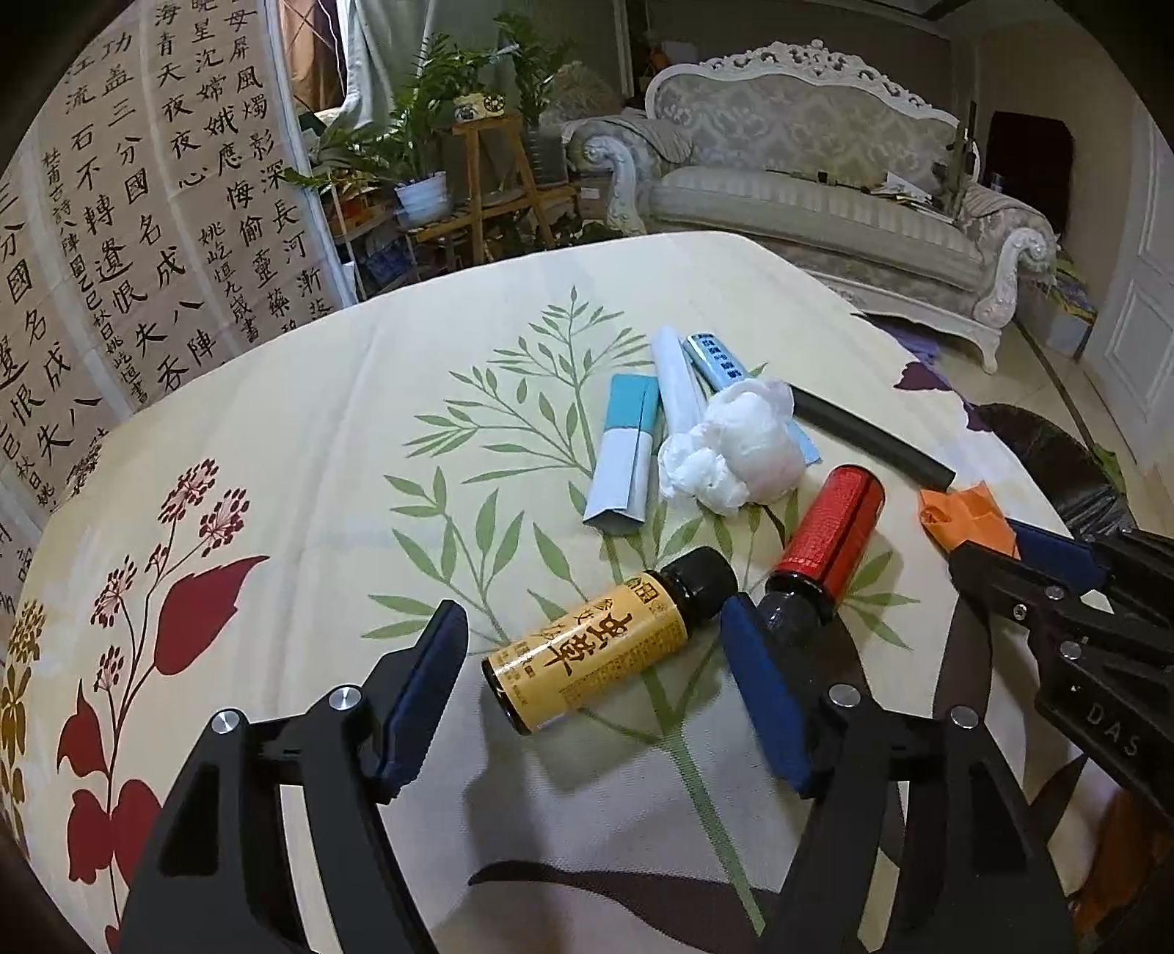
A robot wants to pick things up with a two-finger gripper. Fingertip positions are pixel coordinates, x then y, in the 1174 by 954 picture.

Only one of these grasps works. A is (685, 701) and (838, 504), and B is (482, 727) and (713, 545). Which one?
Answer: B

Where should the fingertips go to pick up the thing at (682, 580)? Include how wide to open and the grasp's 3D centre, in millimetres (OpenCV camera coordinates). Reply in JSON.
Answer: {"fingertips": [[583, 589], [666, 707]], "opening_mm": 44, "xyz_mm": [8, 43, 121]}

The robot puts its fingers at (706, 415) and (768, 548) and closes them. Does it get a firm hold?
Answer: Yes

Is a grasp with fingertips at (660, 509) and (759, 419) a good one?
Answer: Yes

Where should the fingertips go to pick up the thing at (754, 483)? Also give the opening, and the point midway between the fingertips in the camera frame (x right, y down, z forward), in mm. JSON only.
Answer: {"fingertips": [[638, 512], [801, 437]], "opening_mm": 74, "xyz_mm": [48, -8, 155]}

